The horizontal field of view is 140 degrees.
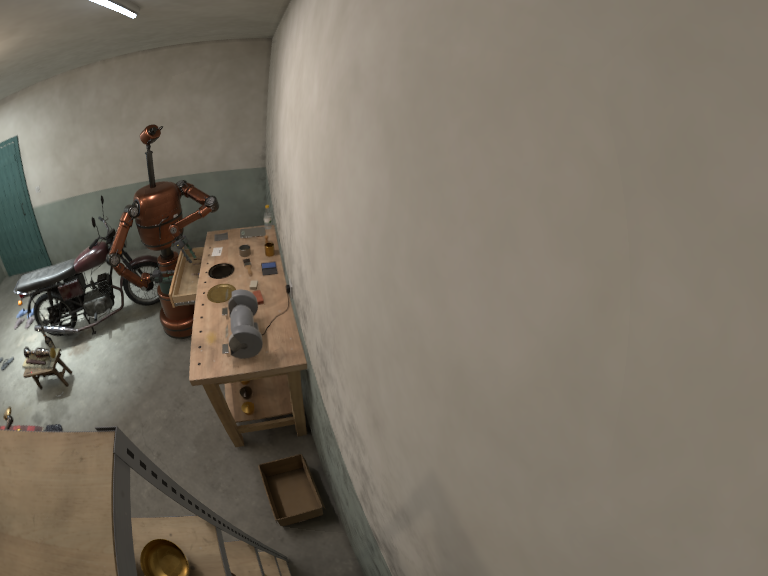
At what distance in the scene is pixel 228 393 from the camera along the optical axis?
6.355ft

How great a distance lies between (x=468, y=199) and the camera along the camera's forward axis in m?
0.263

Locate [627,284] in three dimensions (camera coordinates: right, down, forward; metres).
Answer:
(0.137, -0.002, 0.139)

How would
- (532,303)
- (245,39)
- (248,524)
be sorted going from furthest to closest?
(245,39) > (248,524) > (532,303)

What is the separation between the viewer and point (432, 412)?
371 mm

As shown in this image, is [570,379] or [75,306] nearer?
[570,379]

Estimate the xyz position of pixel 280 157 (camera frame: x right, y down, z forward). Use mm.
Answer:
(-645, -814, 1766)

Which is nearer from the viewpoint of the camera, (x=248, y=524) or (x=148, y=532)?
(x=148, y=532)

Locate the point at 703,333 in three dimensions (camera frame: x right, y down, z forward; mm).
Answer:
(158, 22, 96)

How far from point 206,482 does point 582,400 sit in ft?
7.503

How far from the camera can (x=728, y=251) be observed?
0.263 feet

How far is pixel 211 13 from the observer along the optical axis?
1.349 m

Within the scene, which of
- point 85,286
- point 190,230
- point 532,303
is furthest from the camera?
point 190,230

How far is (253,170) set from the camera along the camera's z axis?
3.655 metres

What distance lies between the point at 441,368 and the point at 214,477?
6.965ft

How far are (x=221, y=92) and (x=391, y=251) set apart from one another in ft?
12.689

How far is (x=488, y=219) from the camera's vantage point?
244 millimetres

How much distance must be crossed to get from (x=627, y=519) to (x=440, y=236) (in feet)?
0.990

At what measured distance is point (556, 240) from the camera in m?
0.184

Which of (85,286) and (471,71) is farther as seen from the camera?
(85,286)

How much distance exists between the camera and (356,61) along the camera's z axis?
1.504 ft

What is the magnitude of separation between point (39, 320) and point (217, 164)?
2875 millimetres

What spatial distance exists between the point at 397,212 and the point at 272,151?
98.33 inches
